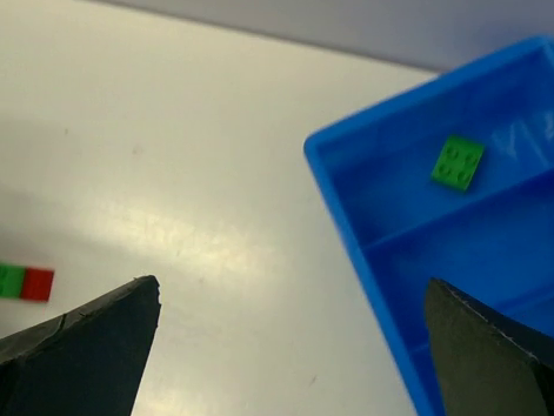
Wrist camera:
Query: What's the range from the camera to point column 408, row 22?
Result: Roughly 0.379m
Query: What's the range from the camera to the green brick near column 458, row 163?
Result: Roughly 0.380m
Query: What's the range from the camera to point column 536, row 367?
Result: Roughly 0.074m
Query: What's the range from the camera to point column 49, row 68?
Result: Roughly 0.513m
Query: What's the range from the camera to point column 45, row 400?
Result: Roughly 0.087m
